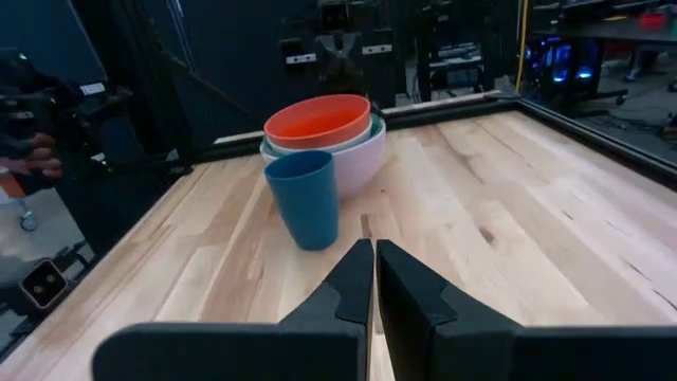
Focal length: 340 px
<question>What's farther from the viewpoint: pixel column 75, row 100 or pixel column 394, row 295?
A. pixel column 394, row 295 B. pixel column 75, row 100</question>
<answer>B</answer>
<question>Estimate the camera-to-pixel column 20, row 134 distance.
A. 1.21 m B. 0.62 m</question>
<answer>B</answer>
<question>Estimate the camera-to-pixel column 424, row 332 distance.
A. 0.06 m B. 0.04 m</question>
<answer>A</answer>
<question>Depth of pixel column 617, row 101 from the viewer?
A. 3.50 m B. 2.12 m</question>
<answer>A</answer>
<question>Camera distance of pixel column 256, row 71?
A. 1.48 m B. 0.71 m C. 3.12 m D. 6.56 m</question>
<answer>A</answer>
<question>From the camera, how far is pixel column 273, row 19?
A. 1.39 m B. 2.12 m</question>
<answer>A</answer>
